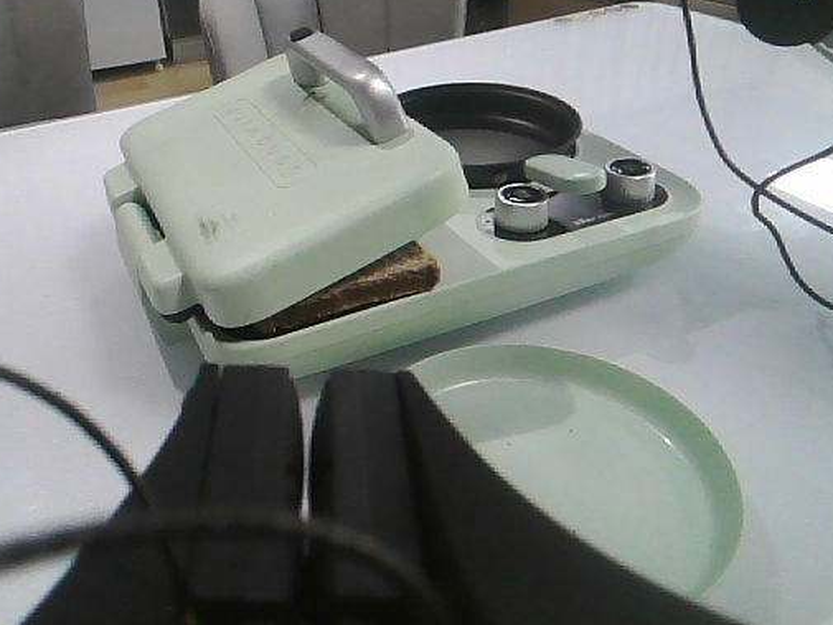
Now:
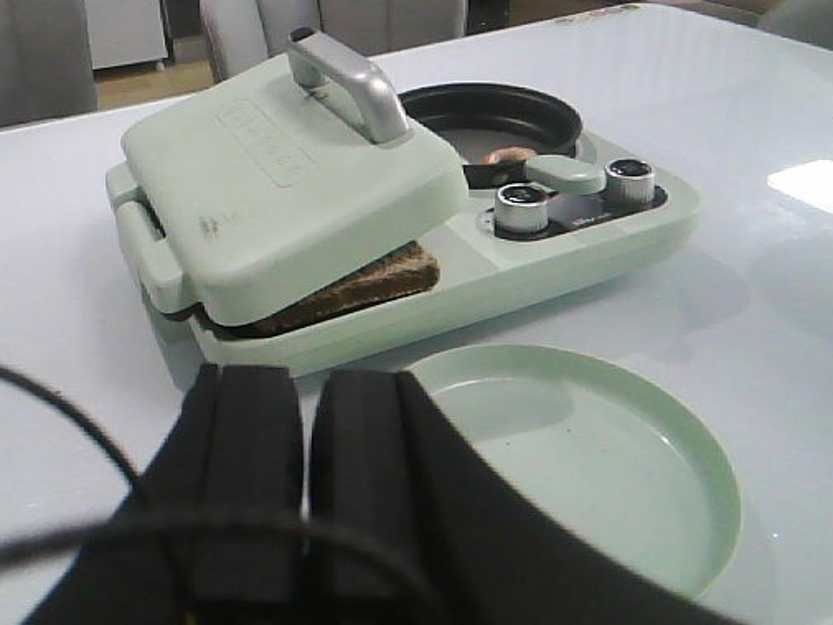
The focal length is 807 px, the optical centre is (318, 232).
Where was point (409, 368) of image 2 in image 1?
[410, 368]
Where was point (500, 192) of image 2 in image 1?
[500, 191]
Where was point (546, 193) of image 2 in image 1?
[546, 193]
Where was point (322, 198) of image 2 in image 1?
[322, 199]
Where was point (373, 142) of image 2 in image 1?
[373, 143]
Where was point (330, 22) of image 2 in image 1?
[329, 22]
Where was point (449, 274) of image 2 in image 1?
[449, 274]
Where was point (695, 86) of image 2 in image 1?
[694, 85]
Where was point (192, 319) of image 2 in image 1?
[191, 320]
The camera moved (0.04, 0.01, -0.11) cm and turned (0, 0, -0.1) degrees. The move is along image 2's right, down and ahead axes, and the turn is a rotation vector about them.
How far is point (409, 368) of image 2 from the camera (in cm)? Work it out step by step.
Same point in image 1: (410, 368)
Lens distortion: small
With the camera's turn undone = (410, 368) rotated by (0, 0, 0.1) degrees = (410, 368)
Parallax in x = 410 − 409 = 1 px, too small to triangulate
Depth by eye ≈ 46.0 cm
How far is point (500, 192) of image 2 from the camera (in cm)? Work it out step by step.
Same point in image 1: (500, 191)
Lens distortion: small
With the camera's turn undone = (500, 191) rotated by (0, 0, 0.1) degrees = (500, 191)
Parallax in y = 191 − 192 = -1 px, too small to triangulate
Depth by eye ≈ 51.8 cm
